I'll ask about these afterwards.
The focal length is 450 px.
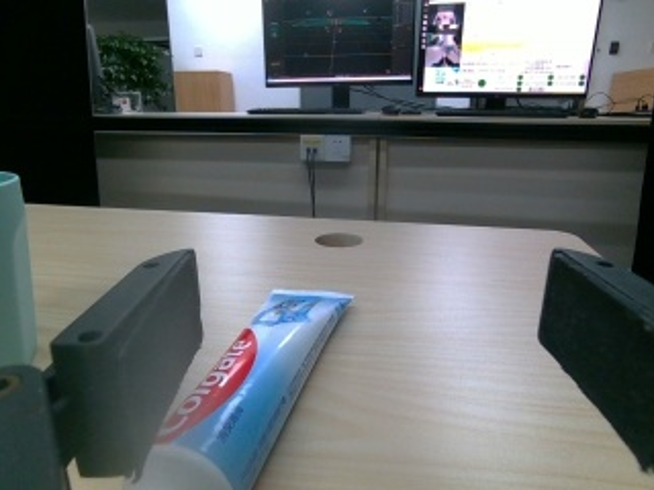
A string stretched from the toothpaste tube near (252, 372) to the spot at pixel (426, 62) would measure six feet.
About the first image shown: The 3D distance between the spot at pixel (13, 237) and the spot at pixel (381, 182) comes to four feet.
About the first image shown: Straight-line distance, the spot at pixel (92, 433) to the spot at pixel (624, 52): twelve feet.
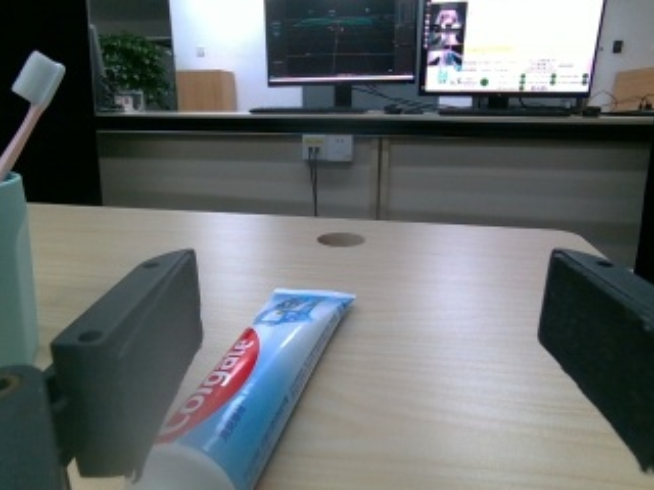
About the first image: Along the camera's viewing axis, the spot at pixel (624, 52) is nine feet out.
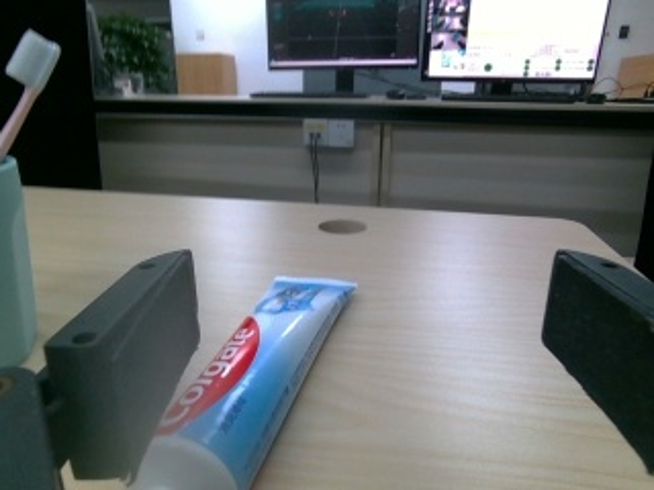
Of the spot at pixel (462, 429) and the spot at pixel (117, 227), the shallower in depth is the spot at pixel (462, 429).
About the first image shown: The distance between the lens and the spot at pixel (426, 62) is five feet.
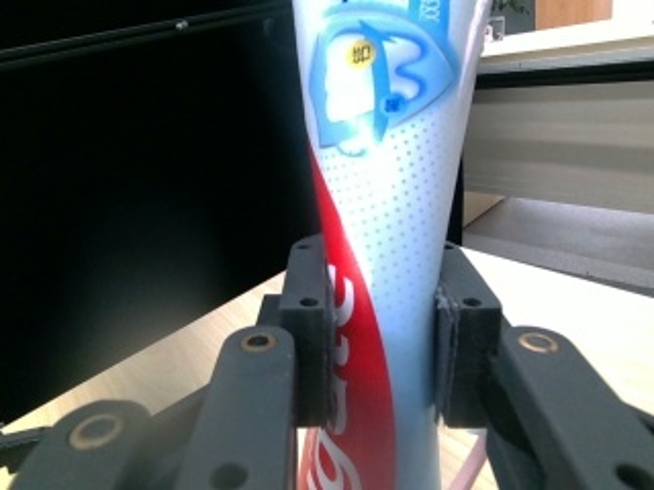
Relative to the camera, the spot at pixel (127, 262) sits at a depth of four feet.
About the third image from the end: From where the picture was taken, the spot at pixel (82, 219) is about two feet away.
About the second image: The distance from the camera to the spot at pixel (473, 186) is five feet.
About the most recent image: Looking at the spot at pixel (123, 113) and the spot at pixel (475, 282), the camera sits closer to the spot at pixel (475, 282).
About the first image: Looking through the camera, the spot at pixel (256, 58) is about ten feet away.
